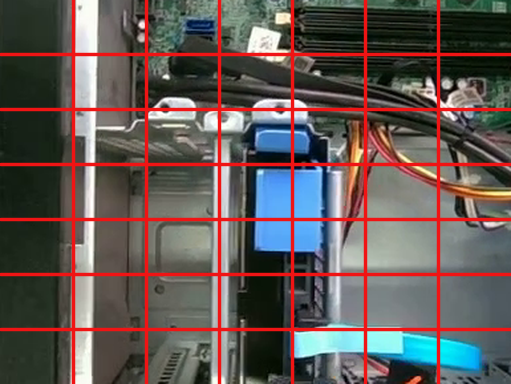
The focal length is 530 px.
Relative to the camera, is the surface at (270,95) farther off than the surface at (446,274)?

Nope

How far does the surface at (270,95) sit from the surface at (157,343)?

Close to 0.171 metres.

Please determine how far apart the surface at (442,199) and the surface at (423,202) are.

Best guess: 0.013 metres.

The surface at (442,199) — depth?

That's 0.325 metres.

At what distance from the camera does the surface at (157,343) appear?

It's 0.319 metres away.

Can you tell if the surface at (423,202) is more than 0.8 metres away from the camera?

Nope

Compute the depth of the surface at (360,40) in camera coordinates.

Roughly 0.304 metres.

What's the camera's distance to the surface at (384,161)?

Estimated at 0.326 metres.

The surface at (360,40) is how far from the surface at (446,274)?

~0.153 metres

